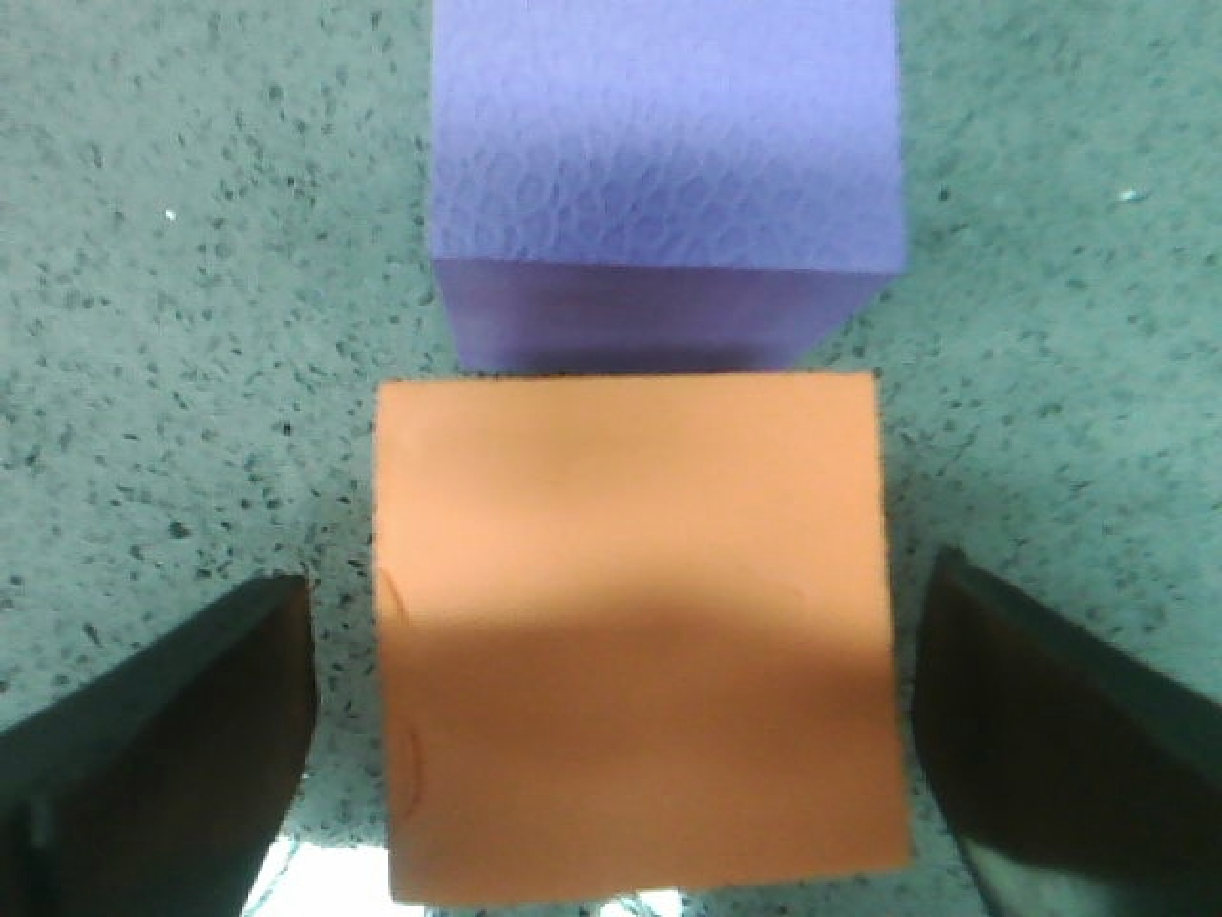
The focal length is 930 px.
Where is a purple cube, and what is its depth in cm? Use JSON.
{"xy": [669, 180], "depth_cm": 11.9}
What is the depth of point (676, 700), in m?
0.11
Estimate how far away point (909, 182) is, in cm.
18.6
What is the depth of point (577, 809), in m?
0.10
